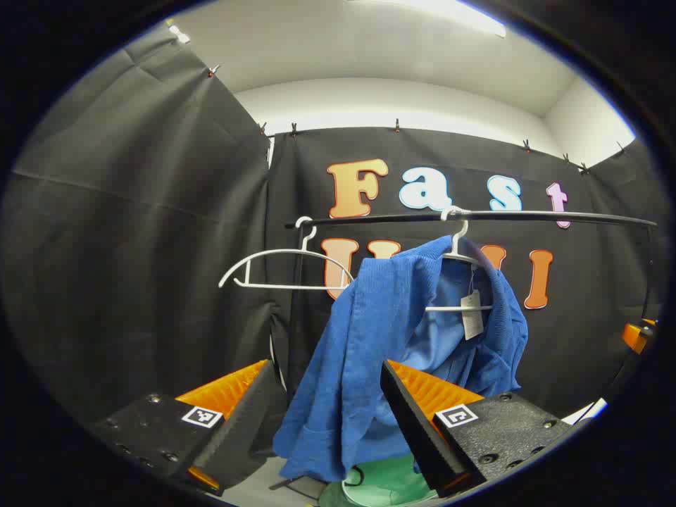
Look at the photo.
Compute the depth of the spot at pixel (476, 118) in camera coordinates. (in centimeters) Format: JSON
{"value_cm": 90.8}
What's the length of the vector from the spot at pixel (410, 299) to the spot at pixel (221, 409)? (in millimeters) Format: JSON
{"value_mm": 270}
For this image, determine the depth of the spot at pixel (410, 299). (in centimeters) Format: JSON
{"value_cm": 29.2}
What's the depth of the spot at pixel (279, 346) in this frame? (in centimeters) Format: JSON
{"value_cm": 89.3}
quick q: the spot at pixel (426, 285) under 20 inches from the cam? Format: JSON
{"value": true}
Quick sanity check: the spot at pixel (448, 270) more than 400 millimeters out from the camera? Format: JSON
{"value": false}
